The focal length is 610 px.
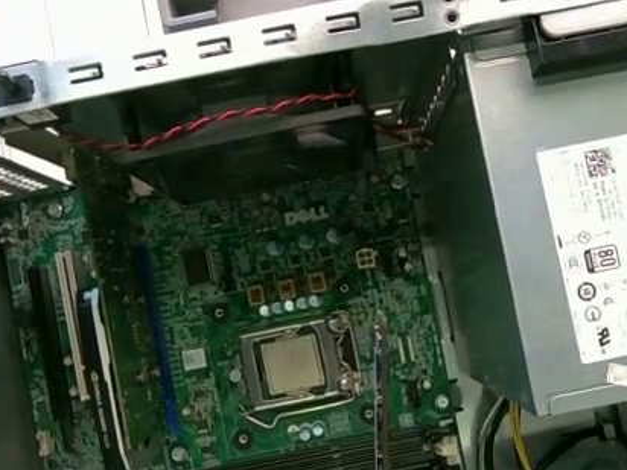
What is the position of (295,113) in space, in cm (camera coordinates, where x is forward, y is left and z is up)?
(22.1, 0.6, 4.3)

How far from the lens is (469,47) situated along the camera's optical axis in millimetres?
222

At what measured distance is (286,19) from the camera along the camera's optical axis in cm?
21.0

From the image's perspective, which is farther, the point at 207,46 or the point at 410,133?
the point at 410,133

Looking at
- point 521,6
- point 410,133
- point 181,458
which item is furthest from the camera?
point 181,458

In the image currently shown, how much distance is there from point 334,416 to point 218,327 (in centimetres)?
8.5

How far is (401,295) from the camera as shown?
1.156 feet

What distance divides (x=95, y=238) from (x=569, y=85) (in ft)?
0.721

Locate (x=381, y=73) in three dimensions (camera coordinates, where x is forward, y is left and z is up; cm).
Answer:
(24.2, -2.7, 6.3)

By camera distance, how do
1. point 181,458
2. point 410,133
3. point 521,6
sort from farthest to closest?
point 181,458, point 410,133, point 521,6

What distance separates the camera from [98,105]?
0.717 ft

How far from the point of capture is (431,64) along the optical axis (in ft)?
0.807

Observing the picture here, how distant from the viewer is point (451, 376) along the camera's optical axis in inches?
13.95

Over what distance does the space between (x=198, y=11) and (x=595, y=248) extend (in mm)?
272

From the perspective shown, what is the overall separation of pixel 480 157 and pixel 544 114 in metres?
0.027

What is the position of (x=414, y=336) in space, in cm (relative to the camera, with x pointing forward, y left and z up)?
(34.9, -6.0, -6.0)

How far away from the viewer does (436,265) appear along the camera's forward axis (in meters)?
0.360

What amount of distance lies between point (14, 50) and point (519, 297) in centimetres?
35.7

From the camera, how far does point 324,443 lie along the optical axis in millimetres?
342

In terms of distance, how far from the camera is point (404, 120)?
0.314 metres

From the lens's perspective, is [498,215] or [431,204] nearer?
[498,215]

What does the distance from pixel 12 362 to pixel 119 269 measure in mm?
99

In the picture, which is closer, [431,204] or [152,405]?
[152,405]
